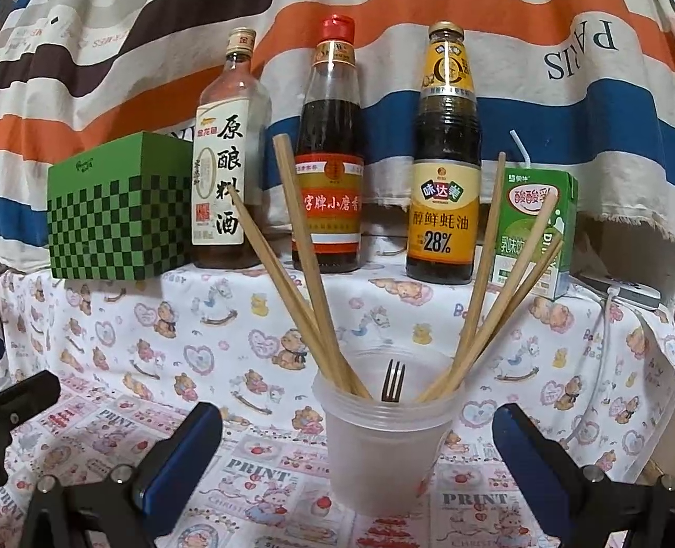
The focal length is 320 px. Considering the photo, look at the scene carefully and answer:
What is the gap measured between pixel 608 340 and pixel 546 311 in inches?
2.97

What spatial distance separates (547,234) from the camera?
0.219 metres

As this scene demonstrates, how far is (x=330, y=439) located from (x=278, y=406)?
10.4 cm

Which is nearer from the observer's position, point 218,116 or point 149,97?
point 218,116

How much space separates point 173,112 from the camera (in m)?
0.341

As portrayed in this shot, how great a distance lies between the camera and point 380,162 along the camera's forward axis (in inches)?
11.40

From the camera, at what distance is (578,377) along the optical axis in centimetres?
22.4

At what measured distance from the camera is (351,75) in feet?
0.836

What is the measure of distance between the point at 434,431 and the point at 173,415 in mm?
265

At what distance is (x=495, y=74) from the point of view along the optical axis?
0.242 m

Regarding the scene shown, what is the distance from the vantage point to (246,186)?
27.8 cm

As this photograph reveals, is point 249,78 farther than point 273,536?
Yes

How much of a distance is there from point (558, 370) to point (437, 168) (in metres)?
0.203

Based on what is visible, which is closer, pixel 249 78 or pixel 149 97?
pixel 249 78

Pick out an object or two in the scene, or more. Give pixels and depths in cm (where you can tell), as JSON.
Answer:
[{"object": "green drink carton", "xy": [533, 226]}, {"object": "metal fork", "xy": [393, 380], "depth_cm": 17.2}, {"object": "striped sheet", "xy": [465, 38]}, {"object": "oyster sauce bottle", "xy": [447, 179], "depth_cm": 23.0}, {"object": "translucent plastic cup", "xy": [384, 440], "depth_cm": 15.4}, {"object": "red-capped dark sauce bottle", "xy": [332, 168], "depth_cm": 25.5}]

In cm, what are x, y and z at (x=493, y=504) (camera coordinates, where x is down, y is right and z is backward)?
(17.0, 11.6, -17.2)

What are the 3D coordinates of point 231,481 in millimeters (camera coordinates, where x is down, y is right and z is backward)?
(157, -85, -199)

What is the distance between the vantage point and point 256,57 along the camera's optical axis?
0.289m
